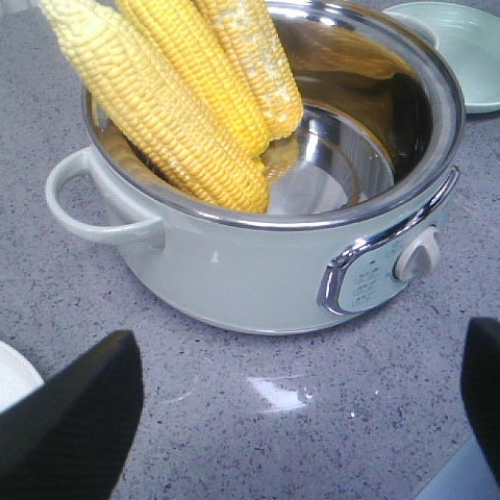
Describe the move, relative to the hand, that would put the fingertips at the corn at 123,70.
Answer:
left by 9.2 cm, then up by 4.9 cm, then forward by 18.9 cm
Describe the move, relative to the hand, that would put the fingertips at the white plate at 7,377.
Answer:
left by 17.7 cm, then down by 13.0 cm, then forward by 16.3 cm
The pot at 281,271: still ahead of the fingertips after they advance 38 cm in the direction they face? Write 1 for yes and 0 for no.
Answer:
0
Which way, and how far, should the hand shift sideways to be centered on the pot at 281,271?
Answer:
left by 0.9 cm
